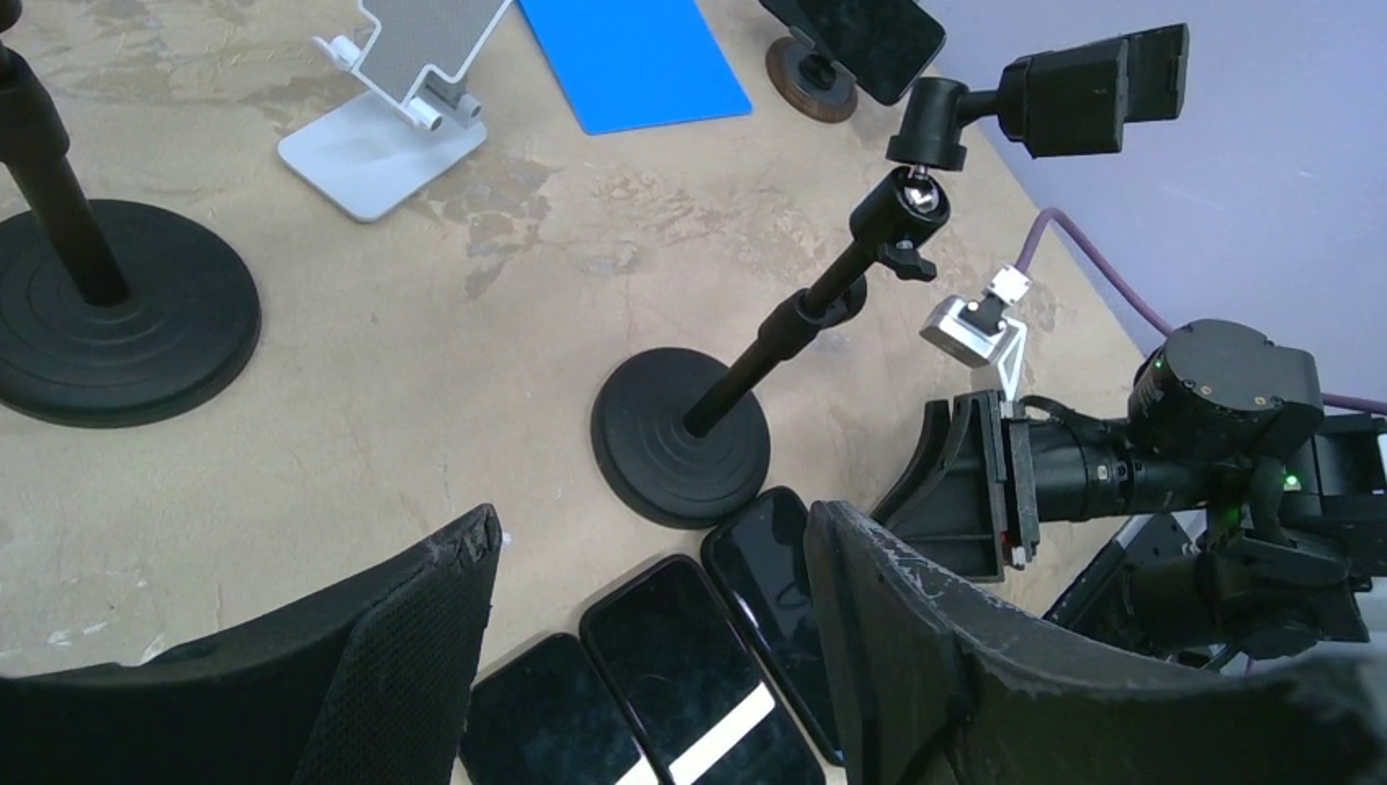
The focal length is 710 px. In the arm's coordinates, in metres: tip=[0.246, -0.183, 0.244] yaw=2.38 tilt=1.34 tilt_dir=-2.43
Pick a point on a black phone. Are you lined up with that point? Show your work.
Black phone: at (547, 735)
Where the gripper would land if it went straight down: (490, 659)
Offset right in the picture ≈ 0.030 m
Offset up in the picture ≈ -0.033 m
Picture right, in the arm's axes = (cos(yaw), sin(yaw)) = (cos(2.38), sin(2.38)) = (-0.724, 0.690)
Picture up, in the arm's axes = (-sin(yaw), cos(yaw)) = (-0.690, -0.724)
Move = offset right × picture right + offset up × picture up = 0.030 × (-0.724, 0.690) + (-0.033) × (-0.690, -0.724) = (0.001, 0.045) m
Target = tip + move = (0.246, -0.183) + (0.001, 0.045) = (0.247, -0.138) m
Distance to move = √(0.001² + 0.045²) = 0.045 m
Lined up (within 0.02 m)? 0.045 ≥ 0.02, so no
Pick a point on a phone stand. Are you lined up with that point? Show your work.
Phone stand: at (373, 151)
Where the gripper would land if it went straight down: (490, 659)
Offset right in the picture ≈ -0.109 m
Offset up in the picture ≈ 0.269 m
Picture right, in the arm's axes = (cos(yaw), sin(yaw)) = (cos(2.38), sin(2.38)) = (-0.724, 0.690)
Picture up, in the arm's axes = (-sin(yaw), cos(yaw)) = (-0.690, -0.724)
Move = offset right × picture right + offset up × picture up = -0.109 × (-0.724, 0.690) + 0.269 × (-0.690, -0.724) = (-0.107, -0.270) m
Target = tip + move = (0.246, -0.183) + (-0.107, -0.270) = (0.139, -0.453) m
Distance to move = √((-0.107)² + (-0.270)²) = 0.290 m
Lined up (within 0.02 m)? 0.290 ≥ 0.02, so no
